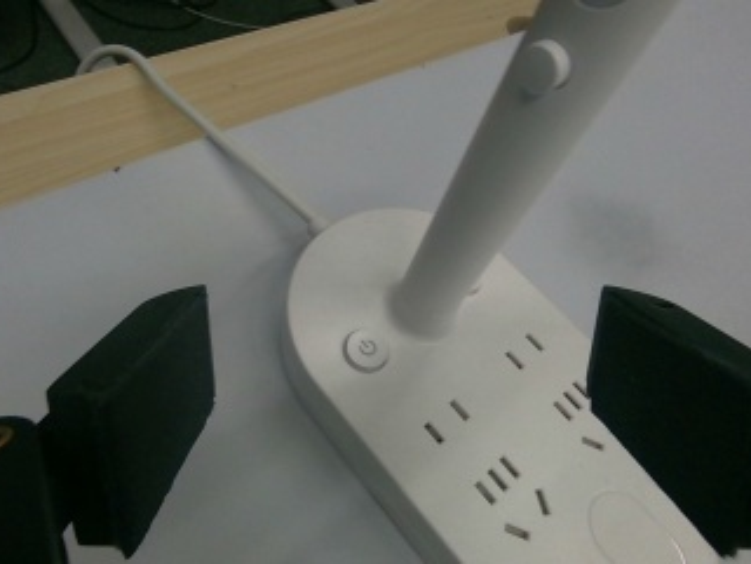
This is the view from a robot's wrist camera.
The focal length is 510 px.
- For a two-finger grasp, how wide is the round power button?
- Approx. 1.5 centimetres
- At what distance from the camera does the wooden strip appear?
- Approx. 27.5 centimetres
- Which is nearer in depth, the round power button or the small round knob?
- The small round knob
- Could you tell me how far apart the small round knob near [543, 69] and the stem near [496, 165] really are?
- Approx. 2.7 centimetres
